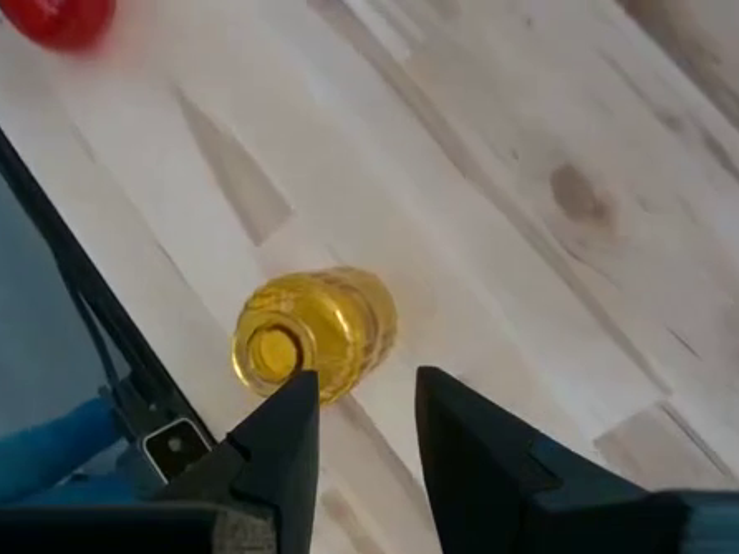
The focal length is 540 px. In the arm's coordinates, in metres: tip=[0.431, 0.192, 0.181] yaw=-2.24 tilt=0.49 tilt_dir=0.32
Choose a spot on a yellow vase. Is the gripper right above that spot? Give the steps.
Yellow vase: at (315, 324)
Going straight down, the gripper lands at: (483, 303)
Error right in the picture ≈ -0.054 m
Error up in the picture ≈ -0.002 m
Picture right, in the arm's axes = (cos(yaw), sin(yaw)) = (cos(-2.24), sin(-2.24)) = (-0.620, -0.784)
Picture up, in the arm's axes = (-sin(yaw), cos(yaw)) = (0.784, -0.620)
Move = error right · picture right + error up · picture up = -0.054 · (-0.620, -0.784) + (-0.002) · (0.784, -0.620) = (0.032, 0.044) m
Goal = tip + move = (0.431, 0.192) + (0.032, 0.044) = (0.463, 0.236) m
Length of the move = √(0.032² + 0.044²) = 0.054 m
Lined up (within 0.02 m)? 0.054 ≥ 0.02, so no
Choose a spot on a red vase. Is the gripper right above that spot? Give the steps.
Red vase: at (65, 27)
Going straight down, the gripper lands at: (483, 303)
Error right in the picture ≈ -0.239 m
Error up in the picture ≈ 0.160 m
Picture right, in the arm's axes = (cos(yaw), sin(yaw)) = (cos(-2.24), sin(-2.24)) = (-0.620, -0.784)
Picture up, in the arm's axes = (-sin(yaw), cos(yaw)) = (0.784, -0.620)
Move = error right · picture right + error up · picture up = -0.239 · (-0.620, -0.784) + 0.160 · (0.784, -0.620) = (0.274, 0.088) m
Goal = tip + move = (0.431, 0.192) + (0.274, 0.088) = (0.705, 0.280) m
Length of the move = √(0.274² + 0.088²) = 0.288 m
Lined up (within 0.02 m)? 0.288 ≥ 0.02, so no
